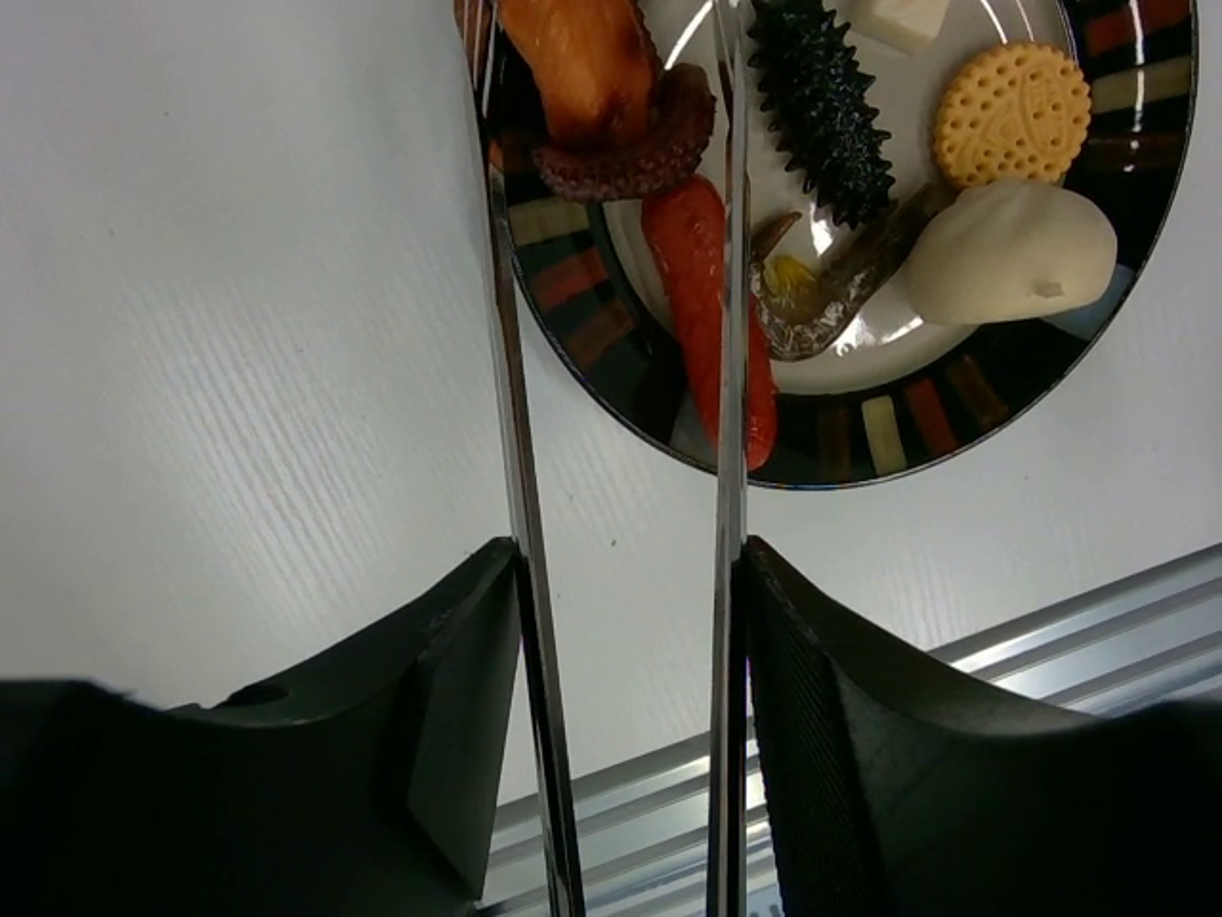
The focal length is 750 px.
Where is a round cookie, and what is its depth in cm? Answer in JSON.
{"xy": [1012, 115], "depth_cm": 23.5}
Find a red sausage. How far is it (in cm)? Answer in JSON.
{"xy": [707, 287], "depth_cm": 22.9}
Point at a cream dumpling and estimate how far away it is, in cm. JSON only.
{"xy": [1012, 249], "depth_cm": 20.9}
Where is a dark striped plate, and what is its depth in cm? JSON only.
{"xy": [898, 430], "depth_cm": 26.9}
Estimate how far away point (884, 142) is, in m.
0.24
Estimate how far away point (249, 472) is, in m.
0.27
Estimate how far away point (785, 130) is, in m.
0.23
